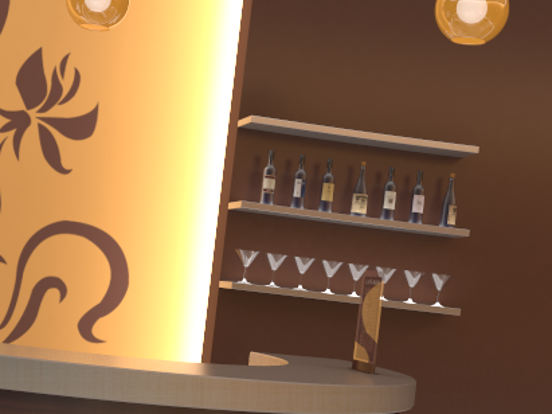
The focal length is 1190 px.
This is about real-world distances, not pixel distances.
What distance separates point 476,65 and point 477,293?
4.14 ft

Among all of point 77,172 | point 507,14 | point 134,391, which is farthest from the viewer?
point 77,172

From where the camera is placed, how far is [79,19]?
5.44 metres

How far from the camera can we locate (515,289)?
6.71 meters

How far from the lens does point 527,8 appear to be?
681 cm

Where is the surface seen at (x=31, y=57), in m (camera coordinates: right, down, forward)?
(-1.39, -0.85, 6.72)

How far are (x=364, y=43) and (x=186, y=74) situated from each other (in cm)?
113

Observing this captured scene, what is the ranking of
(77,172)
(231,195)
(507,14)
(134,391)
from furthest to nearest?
(77,172) > (231,195) > (507,14) > (134,391)

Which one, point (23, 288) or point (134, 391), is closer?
point (134, 391)

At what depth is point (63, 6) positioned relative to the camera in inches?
268

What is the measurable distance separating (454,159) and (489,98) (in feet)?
1.28

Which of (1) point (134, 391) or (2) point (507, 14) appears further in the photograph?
(2) point (507, 14)

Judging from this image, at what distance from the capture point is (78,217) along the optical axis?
22.4 ft

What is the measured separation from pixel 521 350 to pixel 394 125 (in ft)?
4.66

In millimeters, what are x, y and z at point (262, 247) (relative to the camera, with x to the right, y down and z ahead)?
(-75, 222, 6453)

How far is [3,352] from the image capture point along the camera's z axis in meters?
3.52

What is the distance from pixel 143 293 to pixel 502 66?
2.41 metres

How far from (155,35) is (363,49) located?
126 centimetres

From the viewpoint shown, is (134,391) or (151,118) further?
(151,118)

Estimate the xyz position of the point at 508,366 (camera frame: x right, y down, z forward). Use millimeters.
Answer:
(1273, 880, 6675)

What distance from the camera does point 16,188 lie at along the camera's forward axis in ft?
21.9

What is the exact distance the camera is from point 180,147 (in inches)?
280

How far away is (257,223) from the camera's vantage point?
21.2 feet
